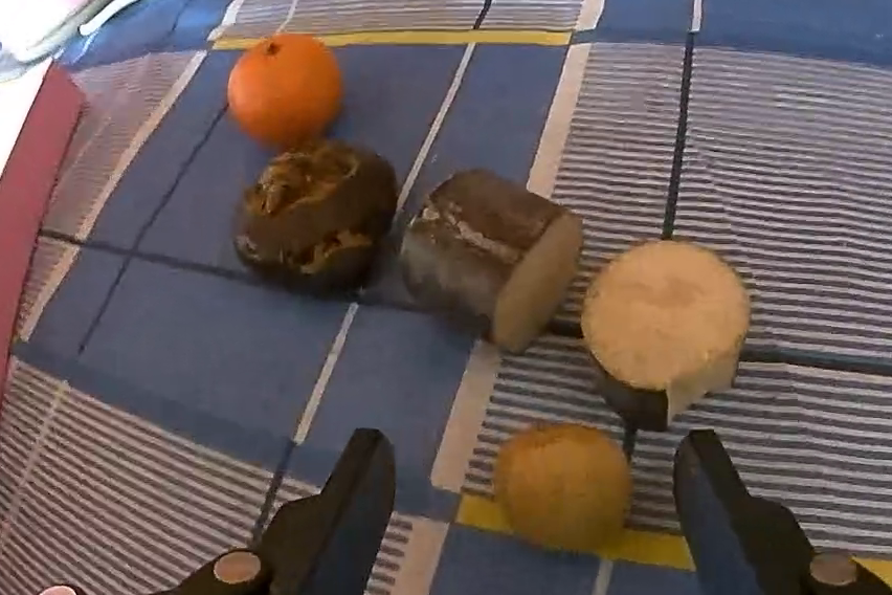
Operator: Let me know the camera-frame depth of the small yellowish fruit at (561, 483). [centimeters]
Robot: 11.2
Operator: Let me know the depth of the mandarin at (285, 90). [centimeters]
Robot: 18.8
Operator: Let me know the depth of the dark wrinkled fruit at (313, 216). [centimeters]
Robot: 15.9
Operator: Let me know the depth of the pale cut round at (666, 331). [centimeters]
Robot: 12.4
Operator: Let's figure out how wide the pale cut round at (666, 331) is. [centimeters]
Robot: 3.3
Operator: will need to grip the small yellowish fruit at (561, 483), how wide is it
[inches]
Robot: 1.0
